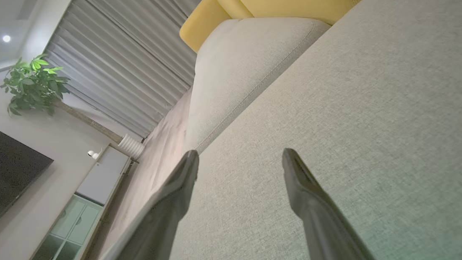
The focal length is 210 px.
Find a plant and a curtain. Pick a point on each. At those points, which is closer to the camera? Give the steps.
Plant: pixel (35, 85), depth ≈ 249.3 cm
Curtain: pixel (128, 55), depth ≈ 330.6 cm
Compare the depths: 249.3 < 330.6
Answer: plant
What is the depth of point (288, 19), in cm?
63.4
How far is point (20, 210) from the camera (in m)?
1.86
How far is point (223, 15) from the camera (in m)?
2.39
